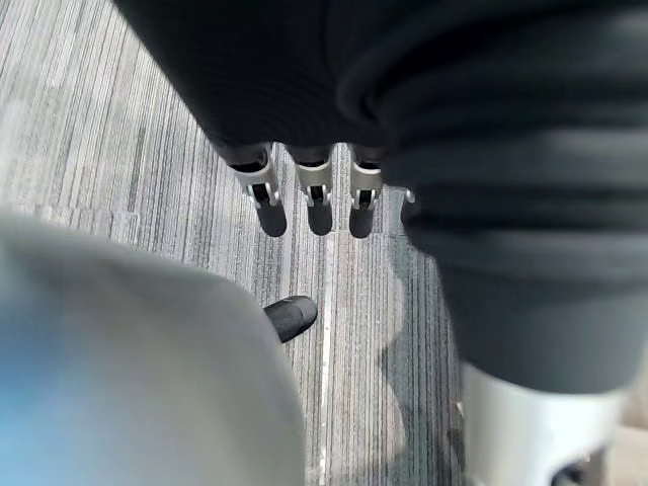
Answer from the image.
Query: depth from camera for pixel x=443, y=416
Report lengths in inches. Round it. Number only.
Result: 21
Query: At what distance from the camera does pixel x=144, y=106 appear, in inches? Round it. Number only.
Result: 21
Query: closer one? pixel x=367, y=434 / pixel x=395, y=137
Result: pixel x=395, y=137
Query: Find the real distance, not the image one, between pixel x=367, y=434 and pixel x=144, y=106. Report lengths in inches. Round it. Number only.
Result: 27
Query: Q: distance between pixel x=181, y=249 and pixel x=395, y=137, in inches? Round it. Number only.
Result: 20
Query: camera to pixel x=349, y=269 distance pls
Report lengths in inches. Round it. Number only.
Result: 22
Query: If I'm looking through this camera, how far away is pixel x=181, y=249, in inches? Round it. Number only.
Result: 20
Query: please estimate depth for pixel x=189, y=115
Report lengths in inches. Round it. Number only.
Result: 22
